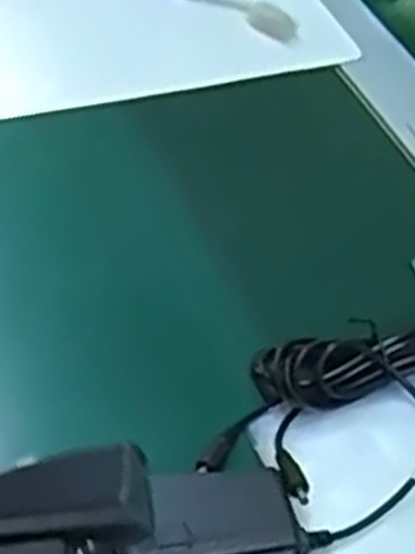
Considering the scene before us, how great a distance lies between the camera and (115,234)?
491 mm

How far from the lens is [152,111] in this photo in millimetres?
537

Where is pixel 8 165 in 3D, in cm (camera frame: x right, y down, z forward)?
(-10.3, -5.7, 49.4)

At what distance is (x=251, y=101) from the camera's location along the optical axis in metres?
0.550

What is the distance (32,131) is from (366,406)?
234mm

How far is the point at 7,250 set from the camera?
18.48 inches

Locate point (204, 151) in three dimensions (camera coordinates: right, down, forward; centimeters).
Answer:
(-0.2, -6.7, 52.6)

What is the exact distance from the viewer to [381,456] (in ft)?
1.270

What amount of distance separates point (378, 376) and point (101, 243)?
0.157m

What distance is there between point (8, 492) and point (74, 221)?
0.774 feet

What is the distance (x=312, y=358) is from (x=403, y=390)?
4.3 centimetres

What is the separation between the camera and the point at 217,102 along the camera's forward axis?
0.548 metres

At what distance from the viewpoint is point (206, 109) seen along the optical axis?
54.4cm

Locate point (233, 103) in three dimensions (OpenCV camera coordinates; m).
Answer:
(0.014, -0.097, 0.550)

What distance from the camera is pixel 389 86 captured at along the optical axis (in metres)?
0.600

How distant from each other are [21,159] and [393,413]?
0.232 meters

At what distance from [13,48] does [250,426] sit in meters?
0.492

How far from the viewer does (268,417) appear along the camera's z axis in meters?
0.410
